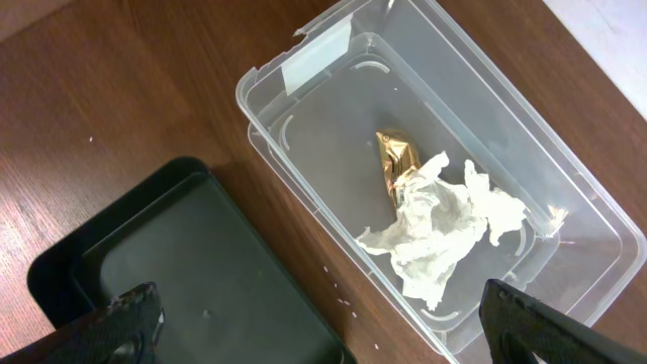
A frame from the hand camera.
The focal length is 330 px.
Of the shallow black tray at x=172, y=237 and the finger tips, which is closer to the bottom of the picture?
The finger tips.
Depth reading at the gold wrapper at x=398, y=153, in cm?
33.1cm.
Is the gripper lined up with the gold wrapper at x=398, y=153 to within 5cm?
No.
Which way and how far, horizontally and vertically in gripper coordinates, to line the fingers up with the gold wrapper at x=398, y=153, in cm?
7.5cm right, then 4.7cm down.
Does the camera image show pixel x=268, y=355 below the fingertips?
Yes.
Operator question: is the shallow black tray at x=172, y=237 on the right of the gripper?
No.
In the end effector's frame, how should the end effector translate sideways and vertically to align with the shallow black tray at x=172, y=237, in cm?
15.6cm left, then 12.6cm down.
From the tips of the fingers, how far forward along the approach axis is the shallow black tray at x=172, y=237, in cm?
20.6cm.
